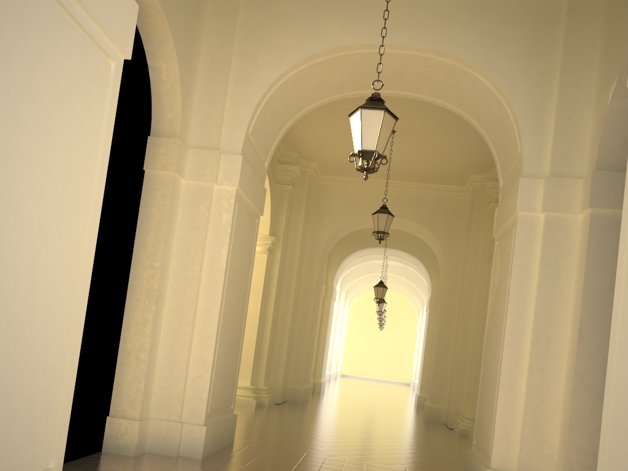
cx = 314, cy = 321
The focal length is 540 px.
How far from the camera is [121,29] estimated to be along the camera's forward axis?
3.88m

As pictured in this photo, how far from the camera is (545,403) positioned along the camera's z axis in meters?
6.32

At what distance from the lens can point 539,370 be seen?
6353 millimetres

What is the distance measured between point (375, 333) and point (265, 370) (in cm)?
2857

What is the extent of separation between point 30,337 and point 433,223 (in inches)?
520

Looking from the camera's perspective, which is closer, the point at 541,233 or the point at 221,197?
the point at 541,233

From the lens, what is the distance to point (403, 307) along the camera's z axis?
41.6 metres

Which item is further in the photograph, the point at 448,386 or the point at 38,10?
the point at 448,386

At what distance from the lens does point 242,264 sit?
25.6 feet

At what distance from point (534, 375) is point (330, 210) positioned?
10244 mm

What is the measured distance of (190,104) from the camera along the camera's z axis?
7036 mm

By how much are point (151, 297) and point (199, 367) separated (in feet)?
3.57

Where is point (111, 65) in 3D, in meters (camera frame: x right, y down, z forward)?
(-1.46, -1.84, 3.88)

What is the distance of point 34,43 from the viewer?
308 centimetres

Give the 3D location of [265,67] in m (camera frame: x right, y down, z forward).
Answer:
(-0.65, -3.39, 7.17)

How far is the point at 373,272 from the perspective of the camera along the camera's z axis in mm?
28907

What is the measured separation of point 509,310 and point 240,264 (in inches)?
146

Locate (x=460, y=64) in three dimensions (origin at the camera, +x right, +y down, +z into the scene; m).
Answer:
(1.91, -3.35, 7.00)

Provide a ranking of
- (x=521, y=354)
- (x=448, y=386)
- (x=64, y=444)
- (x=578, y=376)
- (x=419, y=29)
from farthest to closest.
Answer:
(x=448, y=386) → (x=419, y=29) → (x=521, y=354) → (x=578, y=376) → (x=64, y=444)

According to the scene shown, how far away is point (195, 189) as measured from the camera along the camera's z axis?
7.06 meters

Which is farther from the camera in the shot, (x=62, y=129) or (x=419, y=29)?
(x=419, y=29)

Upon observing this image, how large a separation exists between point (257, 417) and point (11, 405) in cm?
831

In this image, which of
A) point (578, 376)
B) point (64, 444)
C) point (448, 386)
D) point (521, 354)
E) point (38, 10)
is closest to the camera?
point (38, 10)
